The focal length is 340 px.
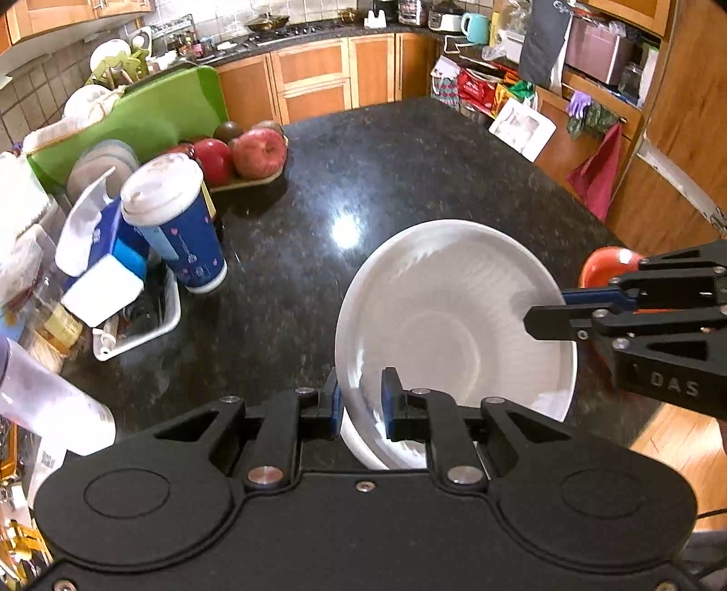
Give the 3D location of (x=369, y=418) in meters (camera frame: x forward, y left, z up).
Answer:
(0.127, -0.001, -0.047)

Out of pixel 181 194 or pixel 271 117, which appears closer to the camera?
pixel 181 194

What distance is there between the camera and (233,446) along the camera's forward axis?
0.261 ft

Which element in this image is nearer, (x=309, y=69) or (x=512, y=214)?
(x=512, y=214)

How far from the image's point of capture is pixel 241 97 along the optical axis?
207.1 cm

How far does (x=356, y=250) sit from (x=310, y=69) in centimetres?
245.1

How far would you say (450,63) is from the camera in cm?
208.1

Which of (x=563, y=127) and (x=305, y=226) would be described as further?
(x=563, y=127)

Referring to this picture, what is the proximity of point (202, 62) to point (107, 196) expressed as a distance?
2.221m

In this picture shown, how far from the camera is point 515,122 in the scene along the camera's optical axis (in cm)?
148.2

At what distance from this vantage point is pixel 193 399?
0.292m

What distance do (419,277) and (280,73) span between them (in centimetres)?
258.9

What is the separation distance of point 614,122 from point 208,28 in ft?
9.631

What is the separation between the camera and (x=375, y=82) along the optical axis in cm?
244.9

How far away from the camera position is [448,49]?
1868mm

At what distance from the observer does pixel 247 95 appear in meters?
2.081

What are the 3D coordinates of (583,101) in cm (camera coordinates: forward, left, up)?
(114.5, -100.4, 90.8)

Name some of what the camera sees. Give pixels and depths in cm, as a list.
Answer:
- round white ribbed plastic bowl [455,318]: 19.4 cm
